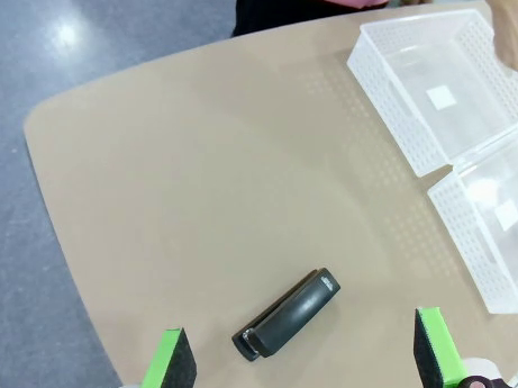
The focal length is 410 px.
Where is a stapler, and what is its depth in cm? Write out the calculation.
Pixel: (289, 314)
Opposite edges: (241, 354), (334, 279)
Size in the image = sqrt((334 - 241)^2 + (354 - 279)^2) = 119 px
Actual size: about 12.1 cm
Distance = focal length * actual size / size in the image = 410 * 12.1 / 119 = 41.7 cm
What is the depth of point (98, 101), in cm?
44.2
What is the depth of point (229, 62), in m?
0.503
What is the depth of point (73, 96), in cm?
43.5
